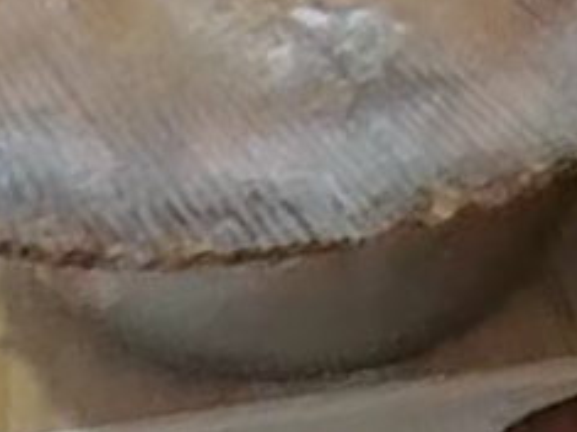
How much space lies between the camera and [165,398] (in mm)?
575

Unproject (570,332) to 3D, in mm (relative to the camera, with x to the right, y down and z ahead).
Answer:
(103, 42, 600)

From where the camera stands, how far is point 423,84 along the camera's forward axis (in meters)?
0.51

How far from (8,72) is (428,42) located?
0.448 feet

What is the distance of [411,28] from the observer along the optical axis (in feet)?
1.75

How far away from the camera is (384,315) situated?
572 millimetres

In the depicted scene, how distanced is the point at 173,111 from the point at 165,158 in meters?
0.03

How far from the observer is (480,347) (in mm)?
587

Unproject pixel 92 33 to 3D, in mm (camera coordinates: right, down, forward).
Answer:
(-66, -61, 543)

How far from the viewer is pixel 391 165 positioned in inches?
18.50

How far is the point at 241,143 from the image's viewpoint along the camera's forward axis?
0.49 m

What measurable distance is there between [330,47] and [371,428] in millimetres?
132

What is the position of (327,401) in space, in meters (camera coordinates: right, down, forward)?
(0.014, 0.065, 0.570)

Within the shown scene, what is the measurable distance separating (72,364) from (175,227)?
0.16 meters

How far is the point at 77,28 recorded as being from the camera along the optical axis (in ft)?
1.80

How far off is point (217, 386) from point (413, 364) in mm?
70

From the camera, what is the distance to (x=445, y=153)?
474 mm

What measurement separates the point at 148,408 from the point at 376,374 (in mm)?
82
